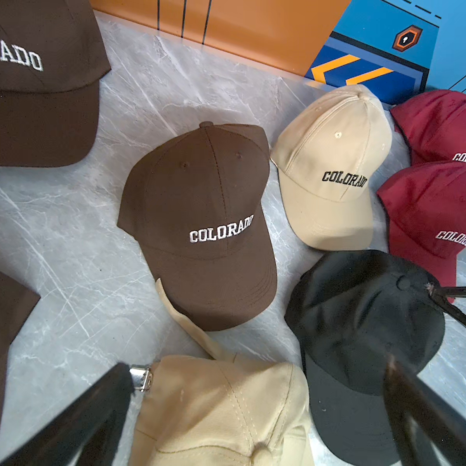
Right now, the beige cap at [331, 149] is 13 inches from the gripper tips.
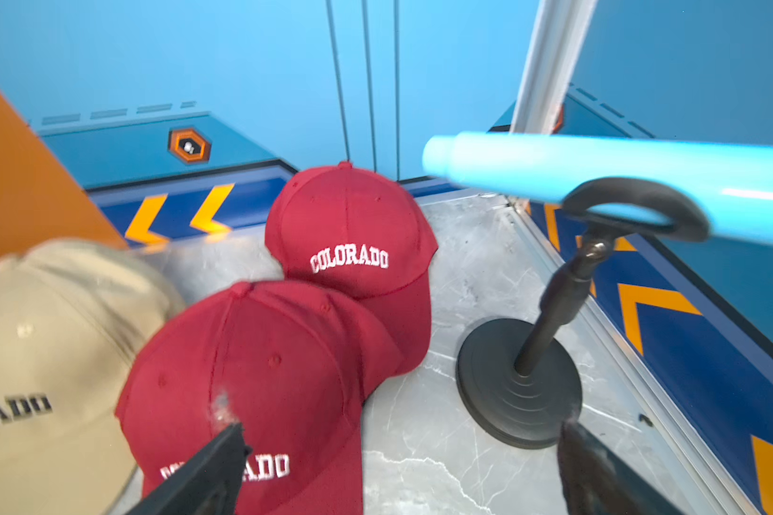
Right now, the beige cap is 13 inches from the gripper tips.
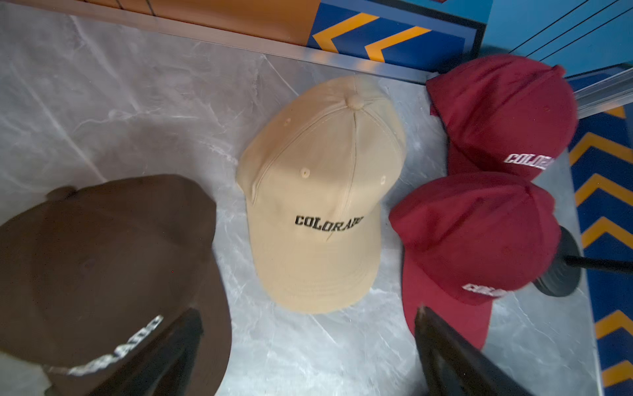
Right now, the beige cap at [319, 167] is 5 inches from the gripper tips.
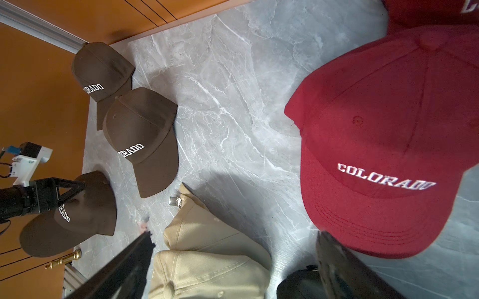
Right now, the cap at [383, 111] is 6 inches from the gripper tips.
